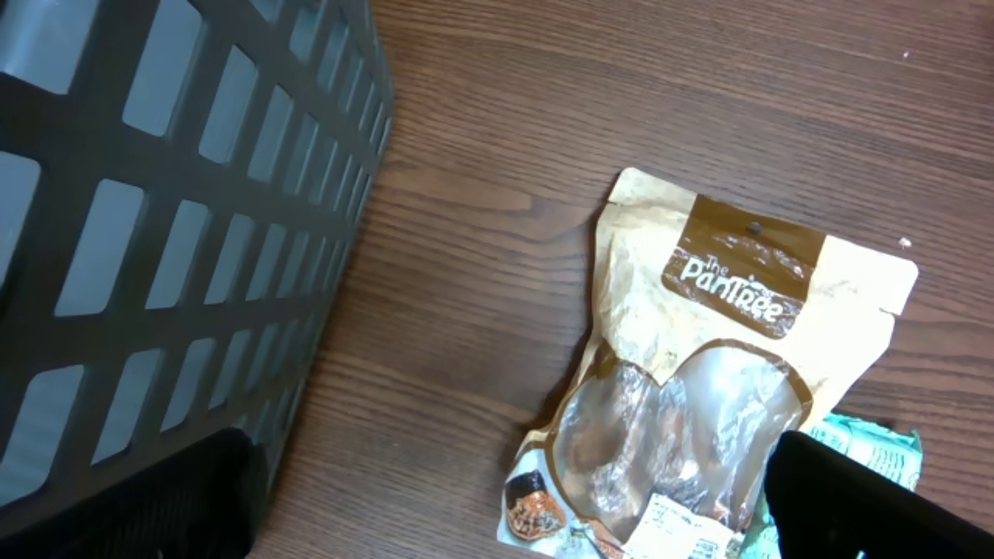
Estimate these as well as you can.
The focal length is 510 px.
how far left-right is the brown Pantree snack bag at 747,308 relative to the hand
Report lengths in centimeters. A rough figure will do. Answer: About 13cm to the right.
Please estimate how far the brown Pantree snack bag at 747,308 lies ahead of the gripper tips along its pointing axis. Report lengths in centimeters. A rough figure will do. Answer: 16cm from the fingertips.
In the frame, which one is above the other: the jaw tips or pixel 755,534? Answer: In the frame, the jaw tips are above pixel 755,534.
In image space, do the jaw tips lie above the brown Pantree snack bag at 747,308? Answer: No.
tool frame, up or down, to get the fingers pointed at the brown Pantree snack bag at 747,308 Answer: The gripper should go down.
